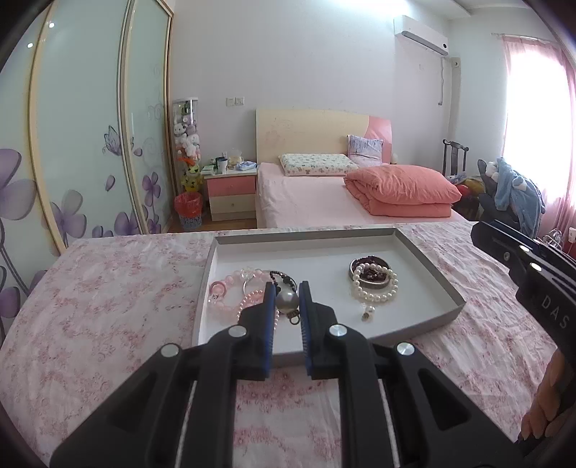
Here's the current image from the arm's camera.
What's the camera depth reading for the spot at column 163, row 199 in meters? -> It's roughly 1.78 m from the lens.
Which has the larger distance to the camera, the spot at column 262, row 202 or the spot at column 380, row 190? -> The spot at column 262, row 202 is further.
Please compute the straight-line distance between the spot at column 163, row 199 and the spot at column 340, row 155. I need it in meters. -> About 1.74 m.
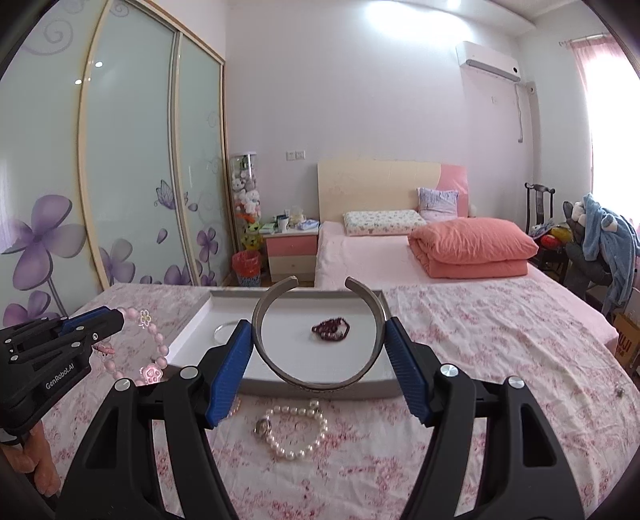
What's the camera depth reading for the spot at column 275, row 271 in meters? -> It's roughly 2.16 m from the lens.
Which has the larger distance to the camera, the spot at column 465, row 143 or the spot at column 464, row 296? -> The spot at column 465, row 143 is further.
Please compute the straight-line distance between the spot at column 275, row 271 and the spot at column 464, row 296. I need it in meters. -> About 1.86 m.
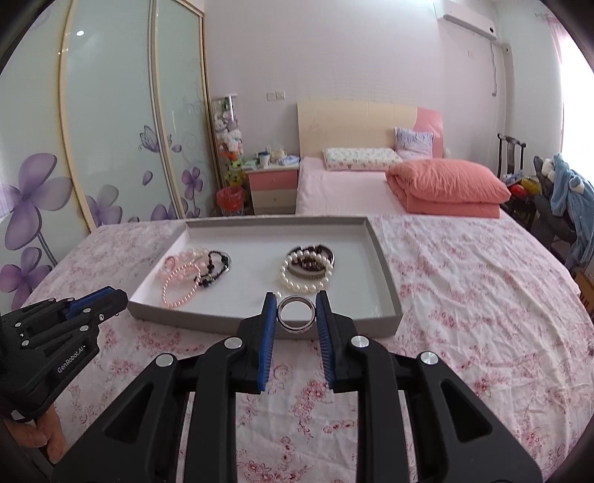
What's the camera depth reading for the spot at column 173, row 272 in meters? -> It's roughly 0.28 m from the lens.
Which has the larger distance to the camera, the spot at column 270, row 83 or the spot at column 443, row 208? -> The spot at column 270, row 83 is further.
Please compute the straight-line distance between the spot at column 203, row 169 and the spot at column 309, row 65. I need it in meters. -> About 1.42 m.
